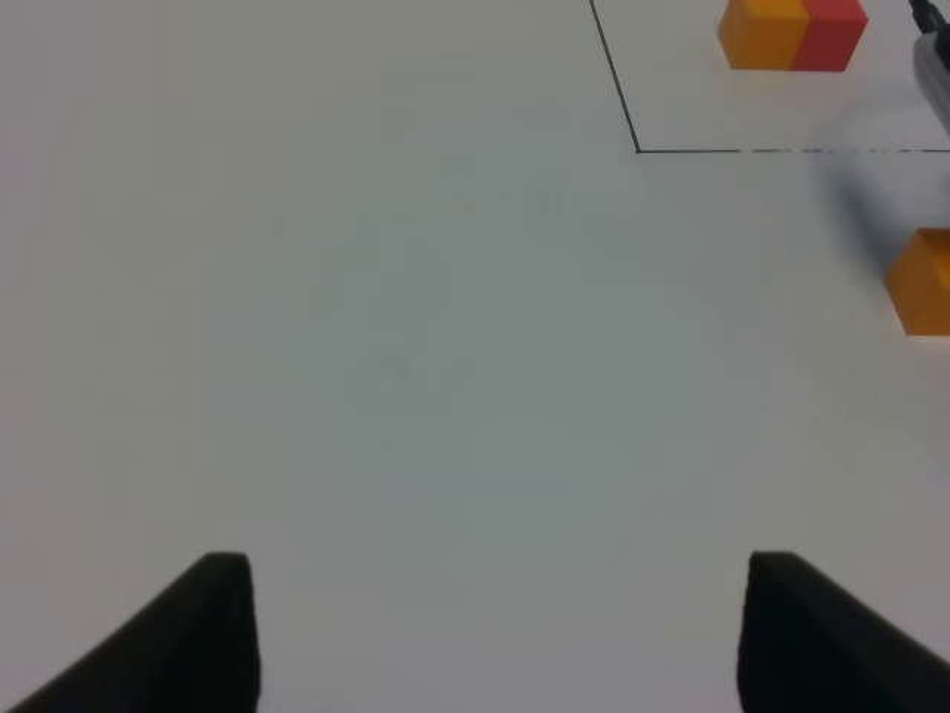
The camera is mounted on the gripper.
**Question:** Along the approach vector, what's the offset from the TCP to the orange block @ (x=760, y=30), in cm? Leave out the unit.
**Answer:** 41.0

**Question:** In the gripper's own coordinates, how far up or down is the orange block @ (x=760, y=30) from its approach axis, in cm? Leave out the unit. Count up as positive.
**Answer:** 4.9

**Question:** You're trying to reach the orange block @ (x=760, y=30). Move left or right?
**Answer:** right

